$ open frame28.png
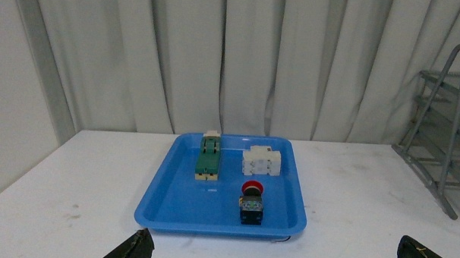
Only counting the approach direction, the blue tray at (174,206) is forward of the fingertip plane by 34.0cm.
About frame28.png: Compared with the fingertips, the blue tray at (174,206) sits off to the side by 12.4cm left.
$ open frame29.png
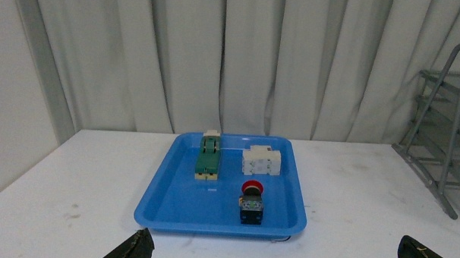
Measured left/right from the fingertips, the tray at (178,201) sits 12.0cm left.
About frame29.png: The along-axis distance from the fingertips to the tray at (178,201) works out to 35.4cm.
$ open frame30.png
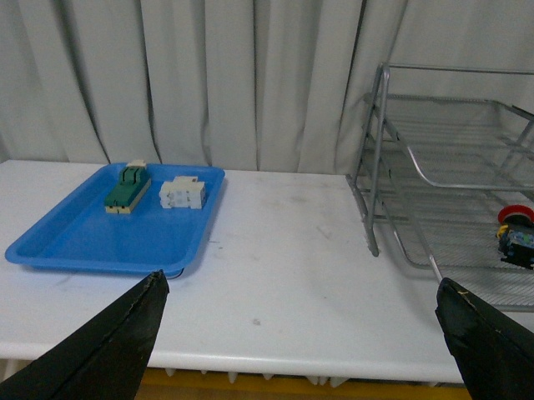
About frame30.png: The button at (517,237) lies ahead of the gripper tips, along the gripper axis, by 22.1cm.
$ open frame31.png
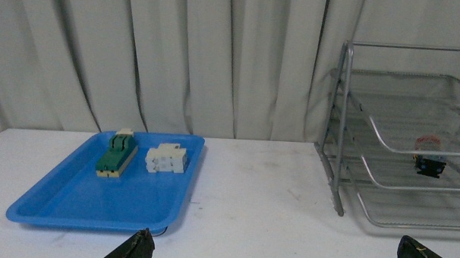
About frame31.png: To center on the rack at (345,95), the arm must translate right.
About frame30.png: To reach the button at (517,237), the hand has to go right.
